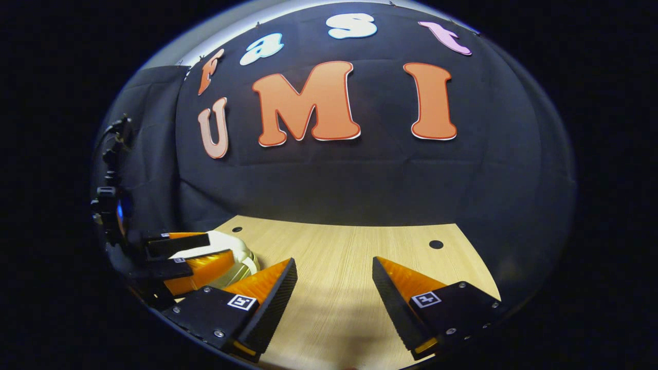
> i need the depth for the wooden table @ column 334, row 241
[A] 1063 mm
[B] 2100 mm
[C] 4147 mm
[D] 538 mm
D
> Checking: how far is the spot at pixel column 193, row 174 from my camera right now?
[A] 320 mm
[B] 689 mm
B
> Let me know the depth of the spot at pixel column 406, row 135.
[A] 250 mm
[B] 408 mm
B
> How far off is the spot at pixel column 441, row 209 from whoever took this picture?
[A] 813 mm
[B] 297 mm
[C] 491 mm
[D] 179 mm
C
> How far from the spot at pixel column 441, row 209 is the wooden table @ column 334, row 241?
[A] 568 mm
[B] 403 mm
B
> need distance the spot at pixel column 199, row 179 to the spot at pixel column 221, row 152
[A] 287 mm
[B] 501 mm
[C] 875 mm
A
> Depth reading at the spot at pixel column 413, row 150?
[A] 424 mm
[B] 242 mm
[C] 79 mm
[D] 138 mm
A
